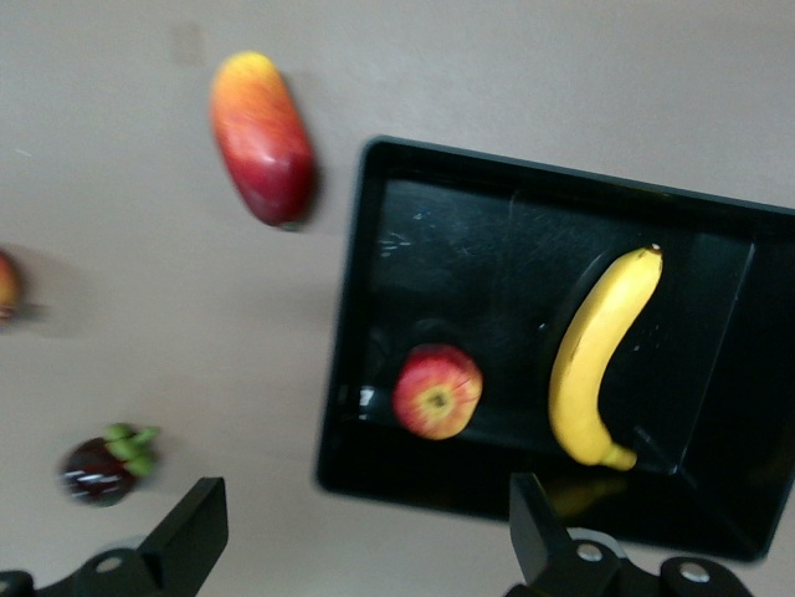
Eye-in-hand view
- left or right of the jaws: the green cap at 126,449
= left
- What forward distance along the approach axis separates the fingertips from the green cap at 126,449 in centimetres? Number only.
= 23.9
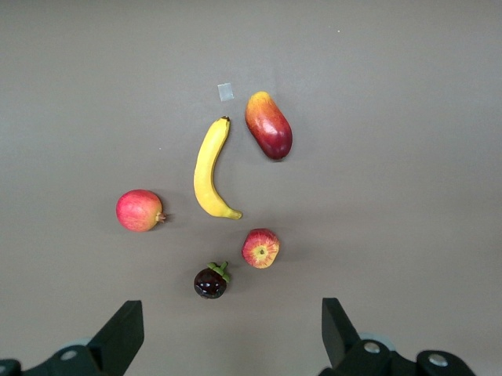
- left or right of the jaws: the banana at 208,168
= left
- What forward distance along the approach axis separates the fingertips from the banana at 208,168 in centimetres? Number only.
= 39.3
